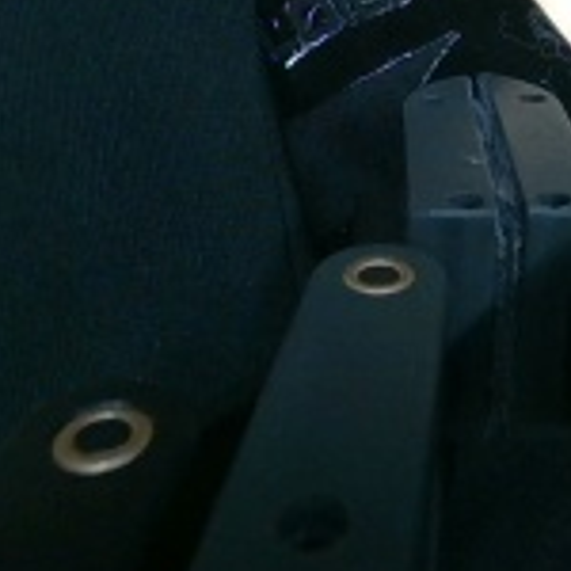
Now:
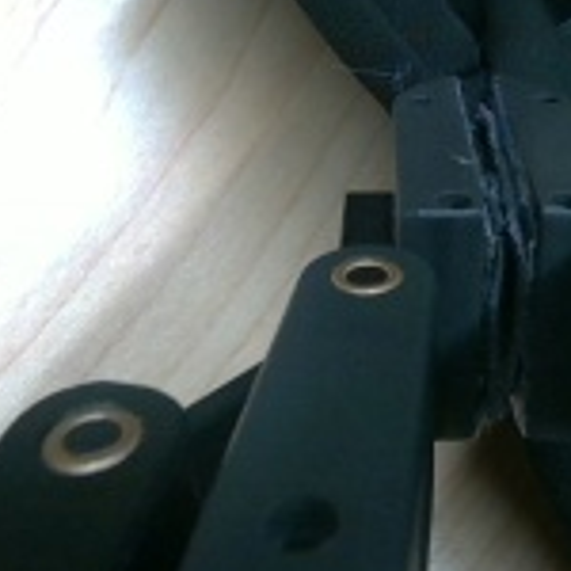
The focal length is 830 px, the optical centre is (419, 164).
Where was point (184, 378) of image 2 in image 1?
hidden
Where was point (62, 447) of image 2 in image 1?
on the gripper
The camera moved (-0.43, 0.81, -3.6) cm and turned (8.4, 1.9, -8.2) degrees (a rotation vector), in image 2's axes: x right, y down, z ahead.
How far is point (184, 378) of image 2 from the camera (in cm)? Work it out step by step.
Match in image 1: hidden, so can't triangulate
Depth by eye ≈ 12.6 cm
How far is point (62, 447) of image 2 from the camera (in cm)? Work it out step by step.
Match in image 1: it moves with the camera, so can't triangulate
Depth by eye ≈ 5.9 cm
